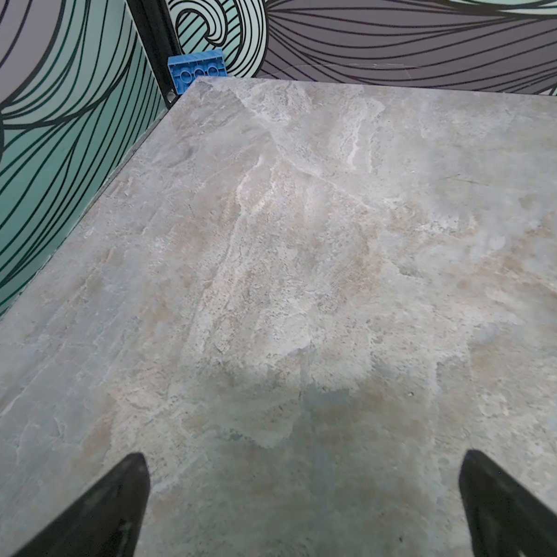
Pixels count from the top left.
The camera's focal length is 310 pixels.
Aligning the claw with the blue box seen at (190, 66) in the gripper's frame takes 140mm to the left and 136mm up.
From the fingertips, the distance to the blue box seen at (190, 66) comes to 436mm.
